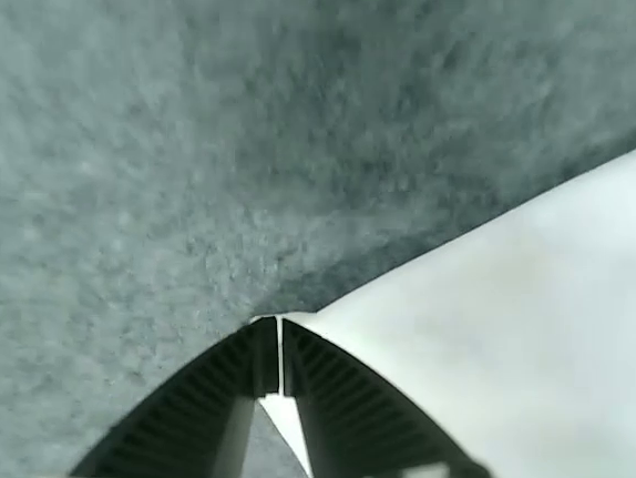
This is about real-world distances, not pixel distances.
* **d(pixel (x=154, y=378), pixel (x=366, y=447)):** 11 centimeters
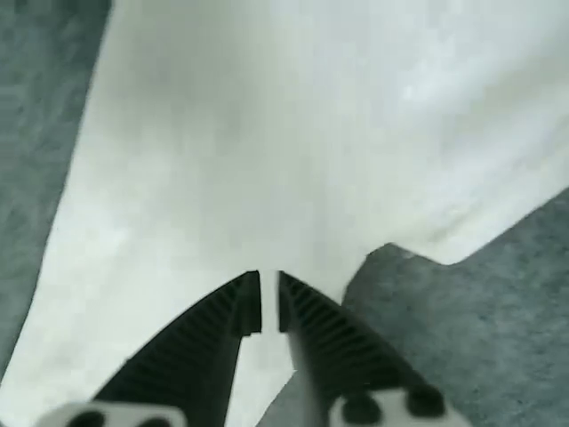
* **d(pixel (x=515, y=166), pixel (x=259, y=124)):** 11 centimeters
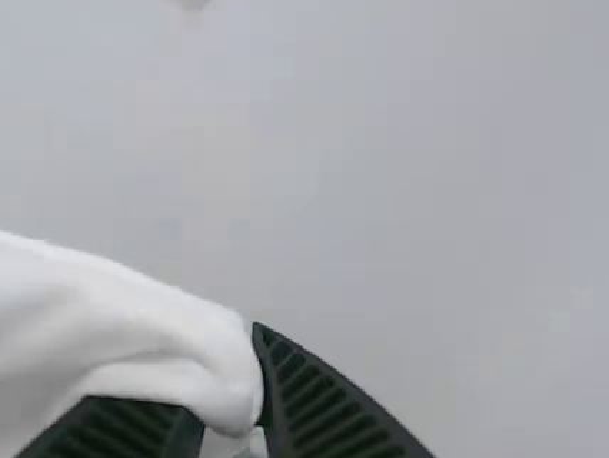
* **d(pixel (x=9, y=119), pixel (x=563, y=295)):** 46 centimeters
